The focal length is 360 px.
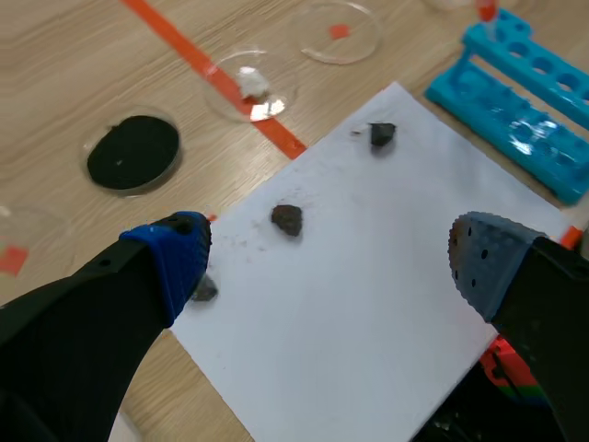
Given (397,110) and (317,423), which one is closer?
(317,423)

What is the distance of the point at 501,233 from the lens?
0.094 metres

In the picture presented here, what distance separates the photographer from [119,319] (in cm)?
8.1

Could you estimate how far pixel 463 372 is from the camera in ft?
0.836

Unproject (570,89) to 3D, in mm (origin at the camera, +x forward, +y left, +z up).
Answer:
(271, -206, 104)

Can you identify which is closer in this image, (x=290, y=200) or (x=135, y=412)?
(x=135, y=412)

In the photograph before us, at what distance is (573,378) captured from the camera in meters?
0.076

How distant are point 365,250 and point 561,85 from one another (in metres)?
0.196

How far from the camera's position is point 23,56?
36.3cm

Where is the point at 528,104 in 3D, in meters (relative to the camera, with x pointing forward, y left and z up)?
(0.331, -0.214, 0.114)

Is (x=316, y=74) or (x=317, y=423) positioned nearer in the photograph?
(x=317, y=423)

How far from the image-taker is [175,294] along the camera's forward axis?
0.339 feet

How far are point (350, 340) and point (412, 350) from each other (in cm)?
4.6

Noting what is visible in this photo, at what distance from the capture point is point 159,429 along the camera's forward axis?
0.237 meters

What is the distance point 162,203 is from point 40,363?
0.836 feet

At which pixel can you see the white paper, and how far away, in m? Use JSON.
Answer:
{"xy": [386, 303], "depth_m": 0.273}

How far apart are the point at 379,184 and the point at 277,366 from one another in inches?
6.69

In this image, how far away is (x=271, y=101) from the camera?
34.6 cm
